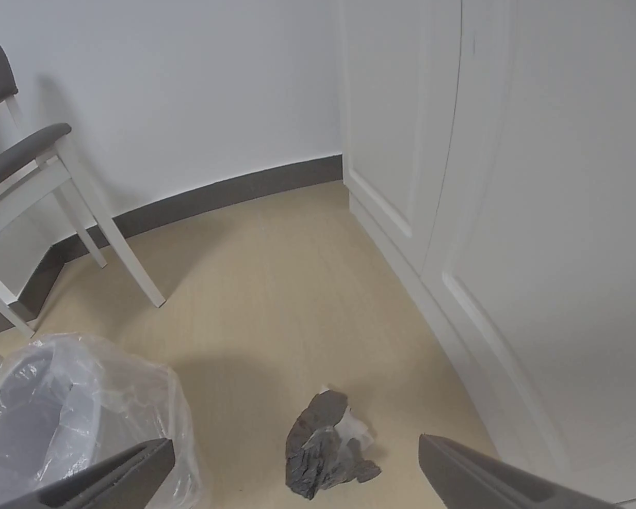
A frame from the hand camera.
is the spot at pixel (x=377, y=435) closer than 17cm to the camera
Return a boolean. False
is the spot at pixel (x=168, y=385) closer than 10cm to the camera
Return a boolean. False
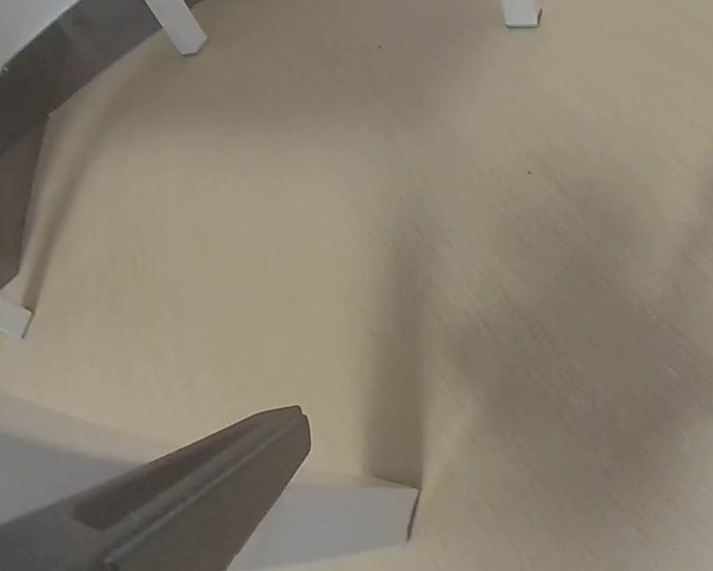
is the spot at pixel (x=154, y=107) closer than 110cm to the camera
Return a boolean. True
is the spot at pixel (x=668, y=47) closer than 10cm to the camera
Return a boolean. False
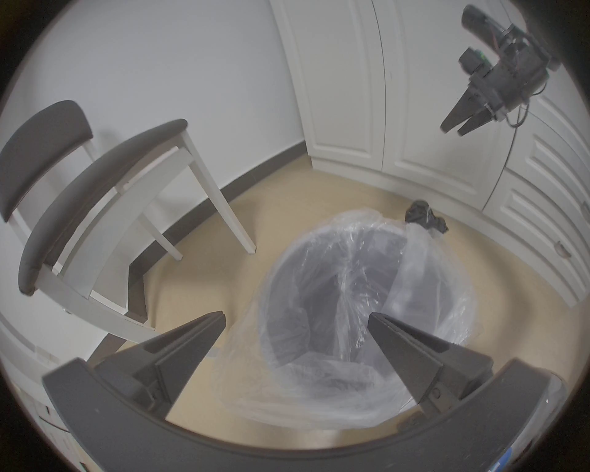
is the spot at pixel (x=245, y=192) closer than 60cm to the camera
Return a boolean. False
is the spot at pixel (x=201, y=203) closer than 29cm to the camera
Return a boolean. False
